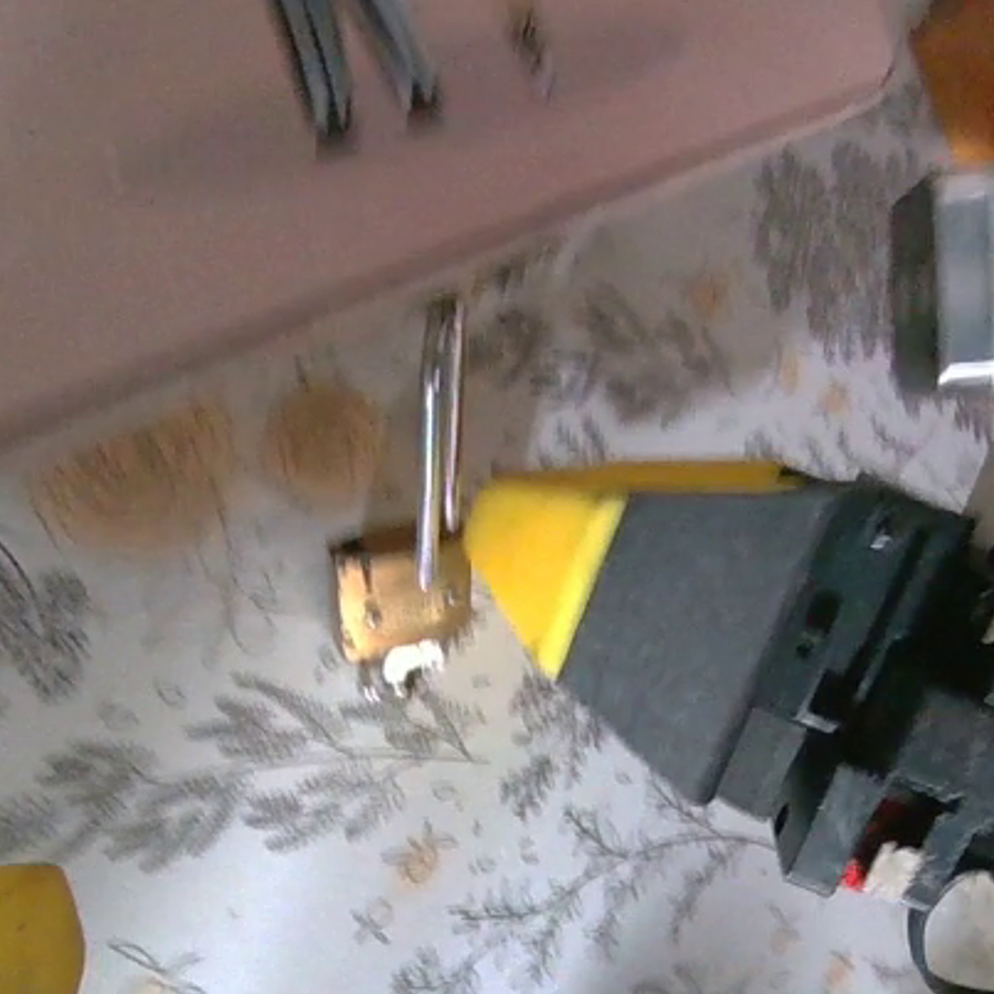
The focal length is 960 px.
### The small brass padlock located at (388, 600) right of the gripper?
Nope

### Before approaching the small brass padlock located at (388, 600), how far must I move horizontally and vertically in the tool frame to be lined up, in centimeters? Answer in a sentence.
It's 3.4 cm left and 2.7 cm down in the gripper's frame.

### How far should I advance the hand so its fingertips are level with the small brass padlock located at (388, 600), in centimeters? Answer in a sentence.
The axial distance from the jaws to the small brass padlock located at (388, 600) is 11.0 cm.

